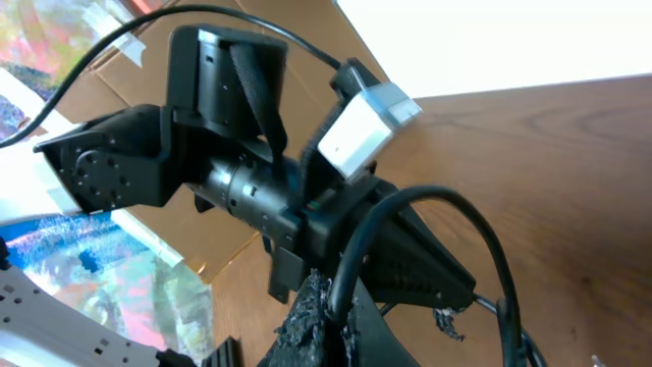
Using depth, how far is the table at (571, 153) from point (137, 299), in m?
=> Approx. 1.045 m.
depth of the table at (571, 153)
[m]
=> Approx. 0.443 m.
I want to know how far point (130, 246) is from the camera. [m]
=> Approx. 0.890 m.
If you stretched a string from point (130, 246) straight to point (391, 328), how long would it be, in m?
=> Approx. 0.768 m.
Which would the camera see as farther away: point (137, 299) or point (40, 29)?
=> Point (137, 299).
